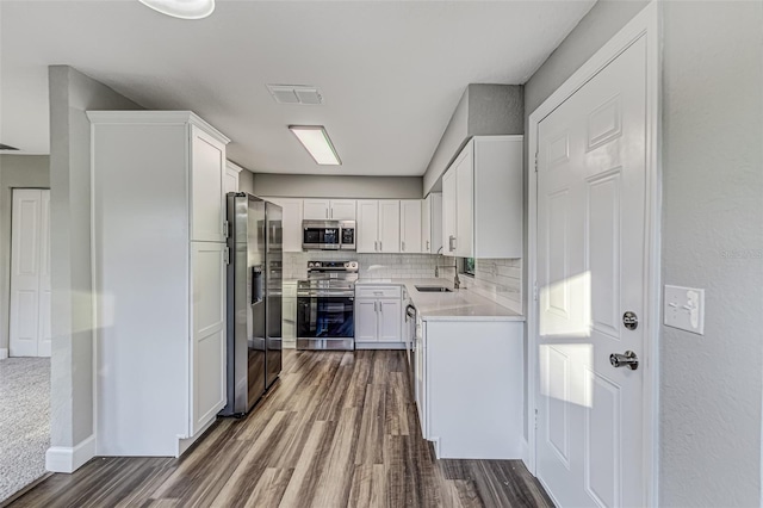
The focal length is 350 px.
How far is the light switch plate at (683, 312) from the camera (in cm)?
104.4
